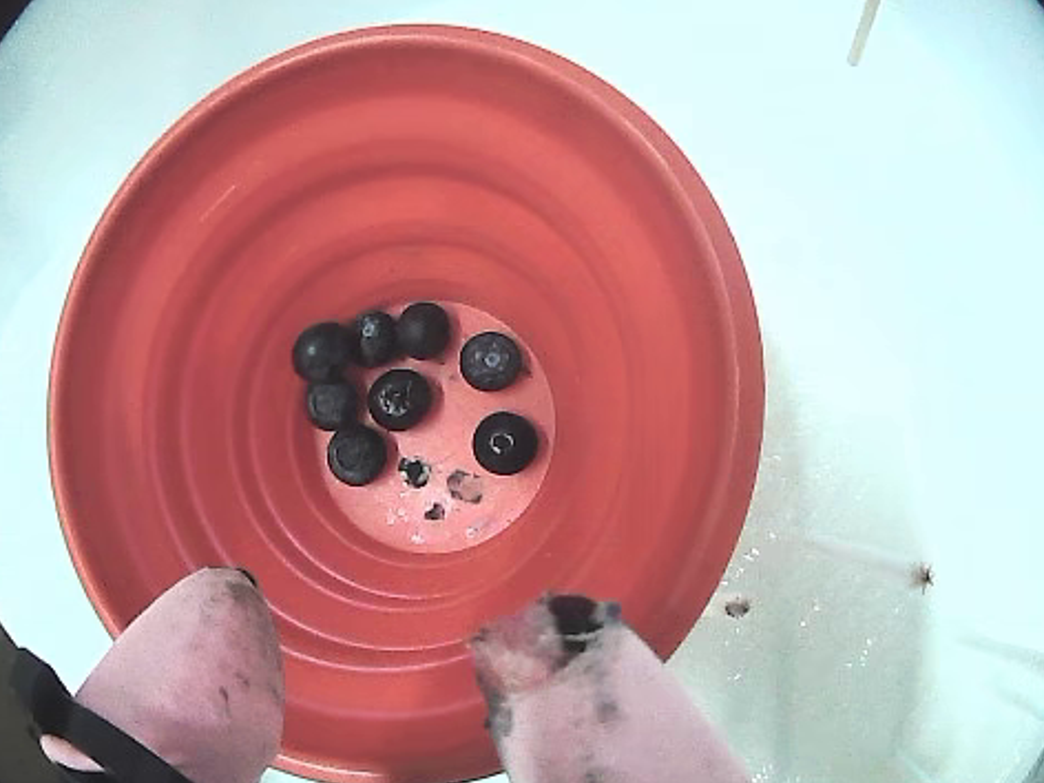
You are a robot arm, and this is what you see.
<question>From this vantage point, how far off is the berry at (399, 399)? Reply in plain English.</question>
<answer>It's about 0.212 m away.</answer>
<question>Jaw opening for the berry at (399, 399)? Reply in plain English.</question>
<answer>Roughly 0.018 m.</answer>
